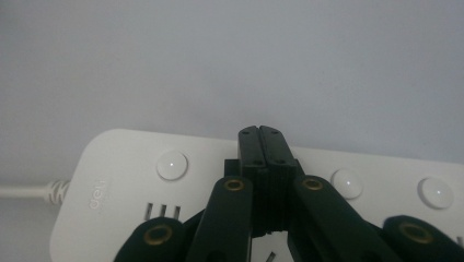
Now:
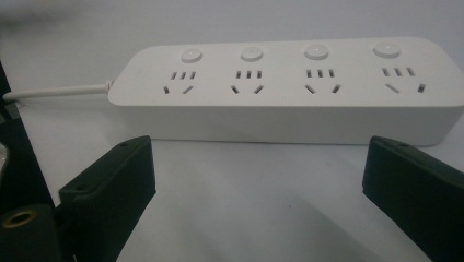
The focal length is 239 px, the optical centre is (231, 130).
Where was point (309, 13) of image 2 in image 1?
[329, 32]
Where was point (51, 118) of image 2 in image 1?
out of view
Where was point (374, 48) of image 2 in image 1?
[420, 187]
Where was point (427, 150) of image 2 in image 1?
out of view
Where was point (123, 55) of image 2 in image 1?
[71, 84]
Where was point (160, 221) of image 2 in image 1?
out of view
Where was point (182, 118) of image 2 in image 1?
out of view
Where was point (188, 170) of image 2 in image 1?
out of view
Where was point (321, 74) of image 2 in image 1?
hidden
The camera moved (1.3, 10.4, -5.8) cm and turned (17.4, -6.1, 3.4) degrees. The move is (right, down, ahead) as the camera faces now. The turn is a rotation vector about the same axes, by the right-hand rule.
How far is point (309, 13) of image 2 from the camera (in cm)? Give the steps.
Same point in image 1: (329, 32)
Lens distortion: small
Without the rotation = (329, 32) rotated by (-17.4, 6.1, -3.4) degrees = (347, 101)
Disparity in y = 101 − 13 = 88 px
Pixels from centre = 101 − 130 = -29 px
Depth = (focal length × move down − pixels from centre × move ahead) / disparity = (239 × 10.4 − (-29) × (-5.8)) / 88 = (2485.6 − 168.2) / 88 = 2317.4 / 88 = 26.3 cm
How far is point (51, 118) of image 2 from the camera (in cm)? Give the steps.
Same point in image 1: out of view, so can't triangulate
Depth by eye ≈ 18.5 cm
